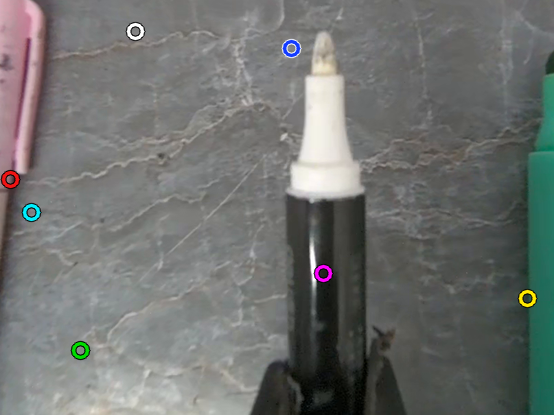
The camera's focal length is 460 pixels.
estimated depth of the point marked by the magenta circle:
8 centimetres.
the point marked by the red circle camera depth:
15 centimetres.
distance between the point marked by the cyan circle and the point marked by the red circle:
1 centimetre.
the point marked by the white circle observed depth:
14 centimetres.
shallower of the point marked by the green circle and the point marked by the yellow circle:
The point marked by the yellow circle.
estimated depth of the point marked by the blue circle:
13 centimetres.
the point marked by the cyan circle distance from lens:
15 centimetres.
